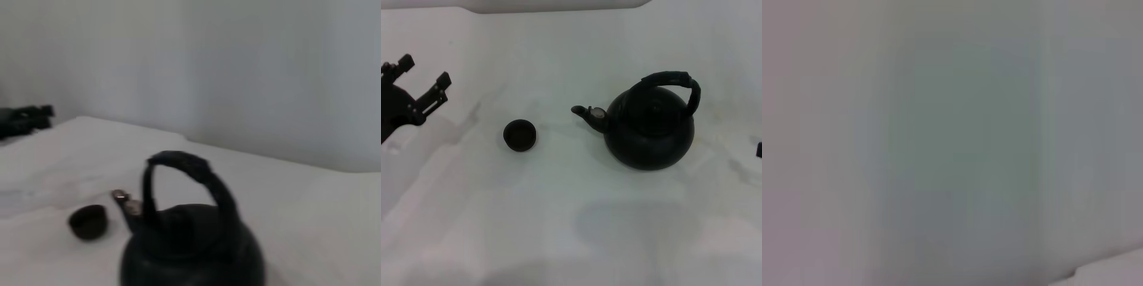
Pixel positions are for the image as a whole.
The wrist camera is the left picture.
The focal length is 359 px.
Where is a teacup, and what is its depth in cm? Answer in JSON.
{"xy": [88, 222], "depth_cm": 48.8}
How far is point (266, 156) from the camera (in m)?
0.68
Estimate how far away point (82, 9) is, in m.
0.86
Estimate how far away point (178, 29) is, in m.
0.69
